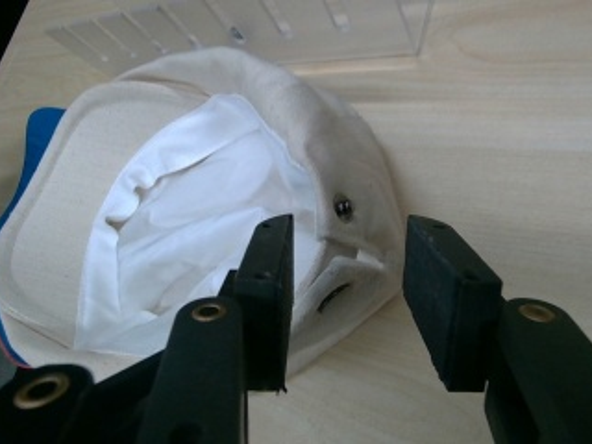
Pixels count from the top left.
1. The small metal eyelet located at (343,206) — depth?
Roughly 0.110 meters.
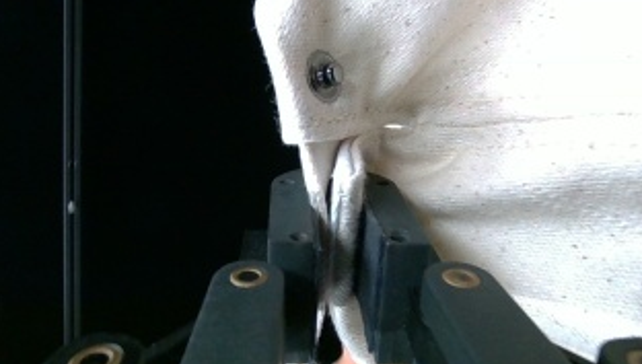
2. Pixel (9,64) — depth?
Roughly 0.893 meters.
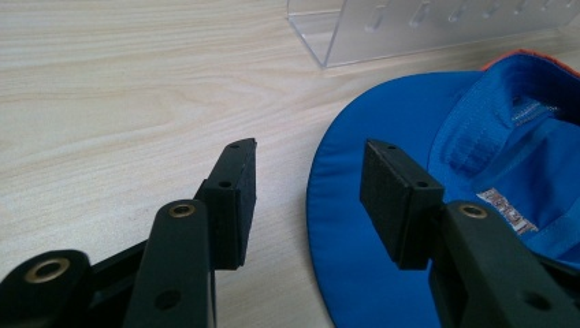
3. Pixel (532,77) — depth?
Roughly 0.186 meters.
